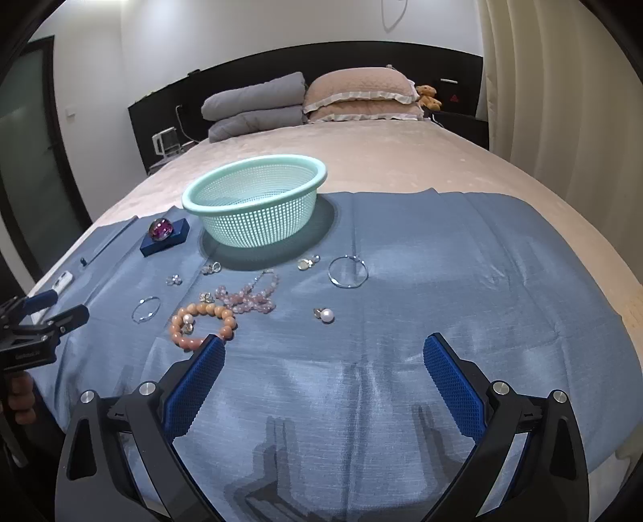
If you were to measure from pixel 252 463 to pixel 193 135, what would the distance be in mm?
2129

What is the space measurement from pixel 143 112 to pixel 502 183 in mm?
2496

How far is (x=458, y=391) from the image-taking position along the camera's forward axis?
0.07 m

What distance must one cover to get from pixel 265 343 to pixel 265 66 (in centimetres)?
183.8

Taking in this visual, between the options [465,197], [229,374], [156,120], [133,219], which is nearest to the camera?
[229,374]

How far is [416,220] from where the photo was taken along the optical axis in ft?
1.04

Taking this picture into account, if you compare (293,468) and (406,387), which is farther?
(406,387)

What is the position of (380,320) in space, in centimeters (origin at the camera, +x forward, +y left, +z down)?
(21.0, -5.3, 4.6)

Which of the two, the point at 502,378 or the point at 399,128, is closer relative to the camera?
the point at 502,378

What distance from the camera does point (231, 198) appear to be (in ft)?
1.31

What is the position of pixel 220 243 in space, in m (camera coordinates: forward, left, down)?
(0.331, 0.142, -0.034)

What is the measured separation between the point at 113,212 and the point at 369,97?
1319mm

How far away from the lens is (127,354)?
195 millimetres

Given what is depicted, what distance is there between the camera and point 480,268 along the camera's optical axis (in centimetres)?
23.7

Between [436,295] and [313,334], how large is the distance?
123mm

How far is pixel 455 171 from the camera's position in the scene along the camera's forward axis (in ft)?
1.53

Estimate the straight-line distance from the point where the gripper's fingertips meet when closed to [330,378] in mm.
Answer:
63

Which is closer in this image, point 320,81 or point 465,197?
point 465,197

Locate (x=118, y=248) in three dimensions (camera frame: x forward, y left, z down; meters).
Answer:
(0.380, 0.412, -0.039)

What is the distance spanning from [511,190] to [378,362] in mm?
478

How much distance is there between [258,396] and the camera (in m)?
0.17

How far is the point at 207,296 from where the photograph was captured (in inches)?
10.22

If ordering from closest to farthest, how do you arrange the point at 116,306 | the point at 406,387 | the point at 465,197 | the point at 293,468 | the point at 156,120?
the point at 293,468, the point at 406,387, the point at 116,306, the point at 465,197, the point at 156,120

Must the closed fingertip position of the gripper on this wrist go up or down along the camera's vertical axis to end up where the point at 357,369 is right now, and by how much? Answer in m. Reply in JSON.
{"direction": "down", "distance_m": 0.041}

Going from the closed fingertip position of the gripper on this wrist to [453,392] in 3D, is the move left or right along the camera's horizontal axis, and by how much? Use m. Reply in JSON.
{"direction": "right", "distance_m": 0.048}

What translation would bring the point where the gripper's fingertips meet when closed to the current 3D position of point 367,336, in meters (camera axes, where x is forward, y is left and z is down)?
(0.069, -0.038, 0.021)

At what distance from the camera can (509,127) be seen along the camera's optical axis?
0.94 m
